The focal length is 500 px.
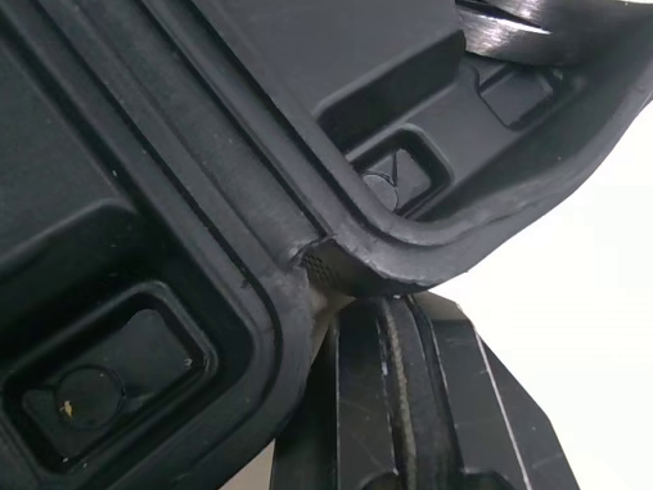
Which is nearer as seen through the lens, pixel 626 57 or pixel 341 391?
pixel 341 391

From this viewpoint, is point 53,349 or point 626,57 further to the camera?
point 626,57

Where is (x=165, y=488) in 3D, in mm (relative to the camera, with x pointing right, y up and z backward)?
(-20, -31, -63)

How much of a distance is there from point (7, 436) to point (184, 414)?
1.01 inches

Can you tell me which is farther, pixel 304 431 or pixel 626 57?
pixel 626 57

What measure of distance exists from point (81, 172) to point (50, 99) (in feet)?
0.038

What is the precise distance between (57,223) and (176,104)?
22mm

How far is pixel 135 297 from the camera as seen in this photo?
0.257 feet

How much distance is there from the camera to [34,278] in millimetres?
69

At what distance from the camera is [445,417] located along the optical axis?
0.199 feet

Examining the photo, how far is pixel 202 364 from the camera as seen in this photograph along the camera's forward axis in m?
0.075

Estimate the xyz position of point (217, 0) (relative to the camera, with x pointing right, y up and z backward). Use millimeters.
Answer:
(-16, 35, -75)

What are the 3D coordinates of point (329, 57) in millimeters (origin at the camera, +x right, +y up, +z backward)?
(0, 29, -80)

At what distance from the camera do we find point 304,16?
0.265ft

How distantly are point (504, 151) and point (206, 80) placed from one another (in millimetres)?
60

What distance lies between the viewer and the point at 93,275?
0.074 meters

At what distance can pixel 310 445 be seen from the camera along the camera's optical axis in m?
0.060

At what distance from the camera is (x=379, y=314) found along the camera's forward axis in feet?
0.247

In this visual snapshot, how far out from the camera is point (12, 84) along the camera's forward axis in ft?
0.233

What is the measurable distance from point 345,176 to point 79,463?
0.181 ft
